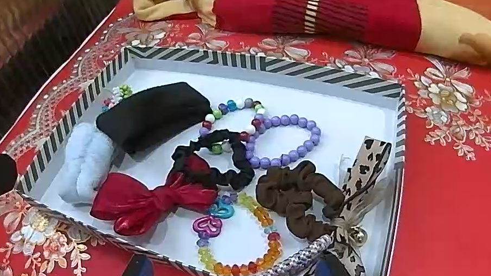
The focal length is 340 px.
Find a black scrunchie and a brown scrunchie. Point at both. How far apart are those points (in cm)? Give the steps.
Black scrunchie: pixel (212, 177), depth ≈ 27.5 cm
Brown scrunchie: pixel (285, 192), depth ≈ 26.2 cm
Offset across the image ≈ 5.9 cm
Depth offset = 27.5 - 26.2 = 1.3 cm
Total distance = sqrt(offset across the image^2 + depth offset^2) = sqrt(5.9^2 + 1.3^2) = 6.0 cm
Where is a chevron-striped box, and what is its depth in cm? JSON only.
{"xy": [351, 106], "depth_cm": 32.6}
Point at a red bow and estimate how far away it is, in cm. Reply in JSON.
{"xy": [124, 202], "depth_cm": 27.2}
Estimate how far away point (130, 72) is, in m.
0.405
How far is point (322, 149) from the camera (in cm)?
30.0
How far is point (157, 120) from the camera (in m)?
0.303
